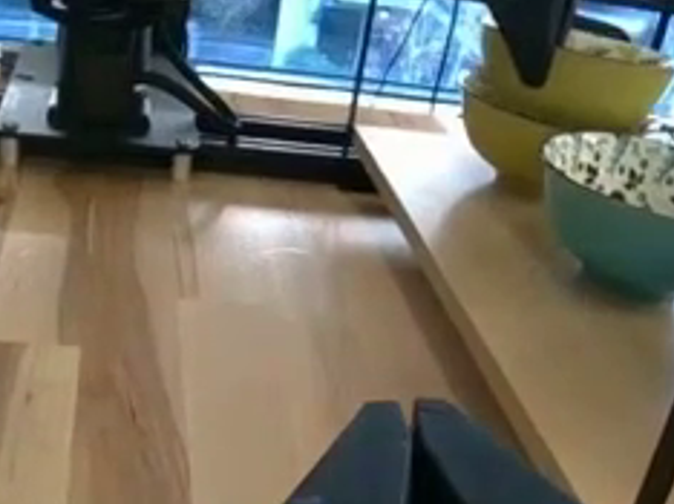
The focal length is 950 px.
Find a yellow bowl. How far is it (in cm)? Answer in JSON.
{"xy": [600, 93], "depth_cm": 50.6}
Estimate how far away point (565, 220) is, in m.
0.427
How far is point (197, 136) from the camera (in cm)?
61.6
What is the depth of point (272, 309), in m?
0.471
